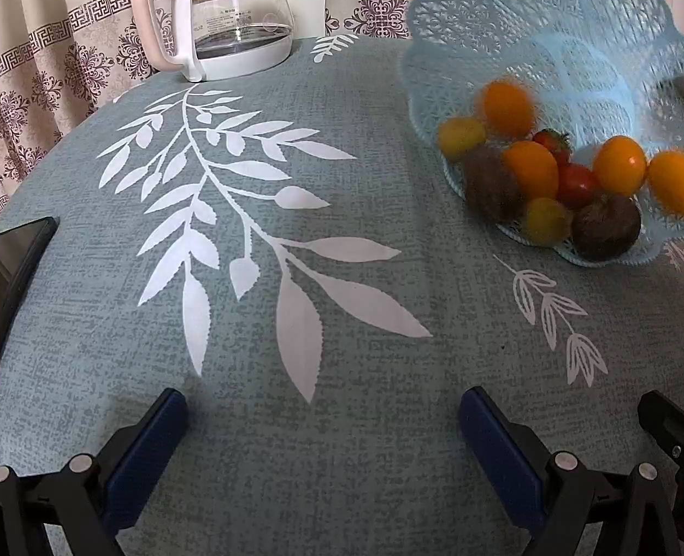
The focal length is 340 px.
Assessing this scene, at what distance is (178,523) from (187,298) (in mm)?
92

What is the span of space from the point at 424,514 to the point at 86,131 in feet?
1.309

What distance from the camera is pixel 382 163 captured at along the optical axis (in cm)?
19.6

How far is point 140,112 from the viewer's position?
0.266 m

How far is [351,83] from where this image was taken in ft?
0.935

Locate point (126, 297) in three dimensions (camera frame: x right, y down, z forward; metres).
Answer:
(-0.100, 0.008, 0.133)

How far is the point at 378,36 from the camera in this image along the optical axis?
458 millimetres

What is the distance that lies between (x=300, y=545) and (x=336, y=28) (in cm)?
59.2

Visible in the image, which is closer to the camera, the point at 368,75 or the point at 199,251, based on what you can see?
the point at 199,251

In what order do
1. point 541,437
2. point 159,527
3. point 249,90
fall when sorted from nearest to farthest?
point 159,527 → point 541,437 → point 249,90

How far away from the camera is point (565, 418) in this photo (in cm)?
10.2

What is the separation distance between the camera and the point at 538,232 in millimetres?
136

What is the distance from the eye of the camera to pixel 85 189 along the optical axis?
0.616ft

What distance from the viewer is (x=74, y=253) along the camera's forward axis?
0.495ft

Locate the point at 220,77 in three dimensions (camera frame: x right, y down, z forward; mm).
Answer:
(-139, -241, 329)

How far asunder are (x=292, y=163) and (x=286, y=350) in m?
0.123

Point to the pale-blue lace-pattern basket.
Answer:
[566,22]

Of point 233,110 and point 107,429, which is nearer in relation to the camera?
point 107,429
